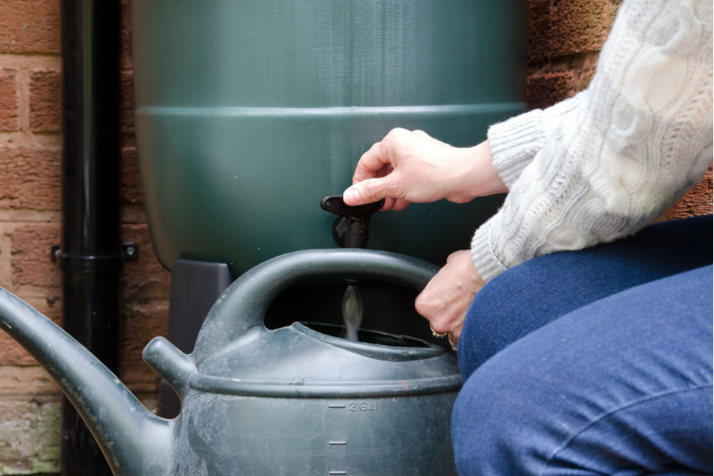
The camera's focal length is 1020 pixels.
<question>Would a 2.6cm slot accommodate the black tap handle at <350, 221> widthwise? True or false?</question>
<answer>False.</answer>
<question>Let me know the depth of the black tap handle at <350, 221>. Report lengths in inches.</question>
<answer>40.3in.</answer>
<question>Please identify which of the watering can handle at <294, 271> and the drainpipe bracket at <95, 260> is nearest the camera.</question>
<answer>The watering can handle.</answer>
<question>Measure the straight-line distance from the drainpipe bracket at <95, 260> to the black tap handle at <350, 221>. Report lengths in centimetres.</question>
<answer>43.9cm.</answer>
